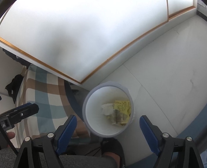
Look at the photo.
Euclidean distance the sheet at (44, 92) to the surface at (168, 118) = 0.625 metres
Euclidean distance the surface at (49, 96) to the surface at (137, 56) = 0.572 metres
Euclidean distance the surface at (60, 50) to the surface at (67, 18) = 0.139 metres
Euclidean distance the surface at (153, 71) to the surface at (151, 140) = 0.512 metres
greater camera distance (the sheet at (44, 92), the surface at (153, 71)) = the surface at (153, 71)
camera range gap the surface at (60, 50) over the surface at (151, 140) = 0.269 metres
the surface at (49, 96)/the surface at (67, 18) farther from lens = the surface at (49, 96)
